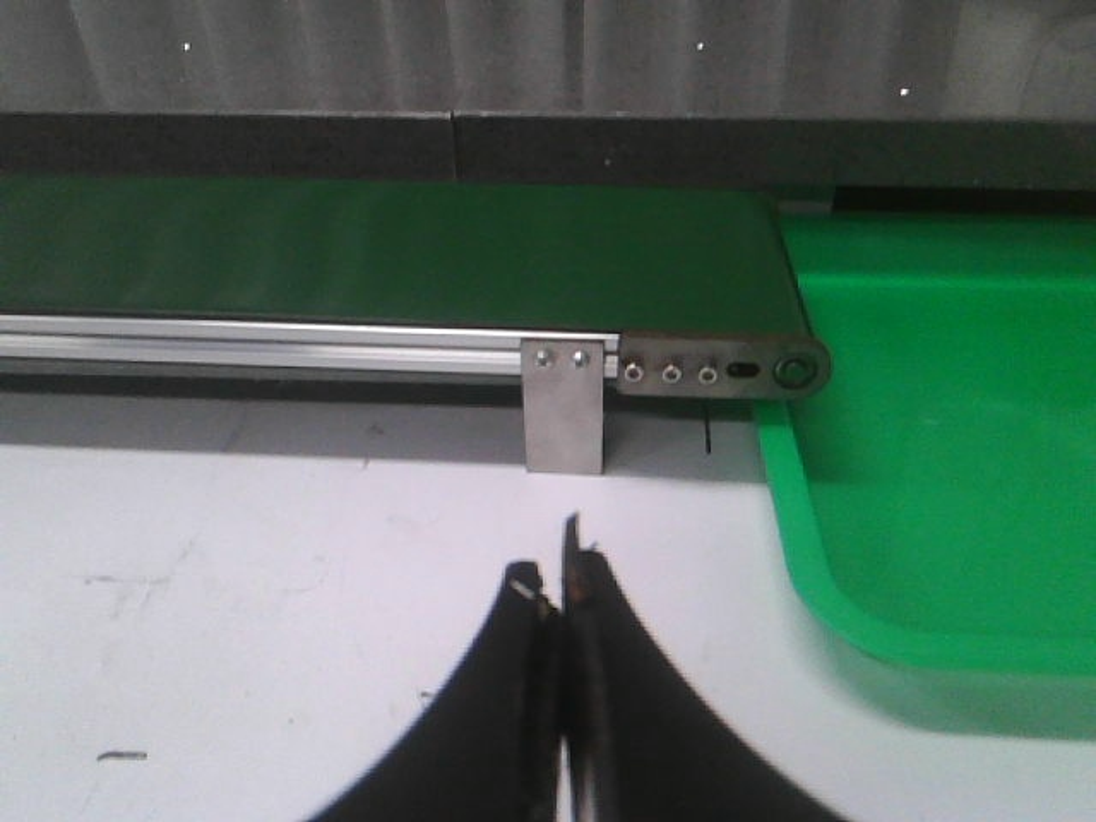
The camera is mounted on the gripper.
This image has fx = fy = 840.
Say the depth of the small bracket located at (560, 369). About 0.338 m.
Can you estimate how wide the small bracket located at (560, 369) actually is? About 0.032 m.
